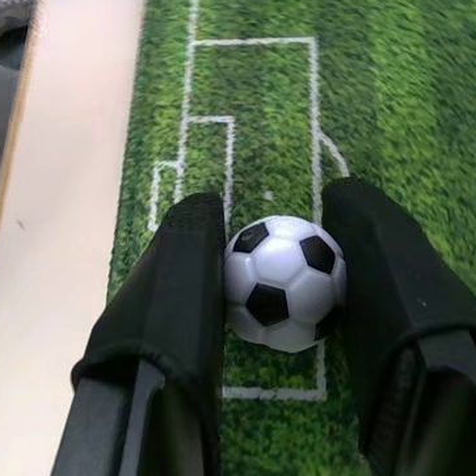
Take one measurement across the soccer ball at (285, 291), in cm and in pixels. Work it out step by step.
Physical span ≈ 2.1 cm
Edges: (285, 215), (285, 352)
Span in pixels = 352 - 215 = 137 px
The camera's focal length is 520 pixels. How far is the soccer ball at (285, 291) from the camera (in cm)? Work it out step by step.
Distance = focal length · physical span / span in pixels = 520 · 2.1 / 137 = 8.0 cm
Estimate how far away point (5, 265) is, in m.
0.11
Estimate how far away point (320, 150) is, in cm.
11.0
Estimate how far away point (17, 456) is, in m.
0.10
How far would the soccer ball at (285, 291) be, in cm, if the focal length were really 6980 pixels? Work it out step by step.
Distance = focal length · physical span / span in pixels = 6980 · 2.1 / 137 = 107.0 cm
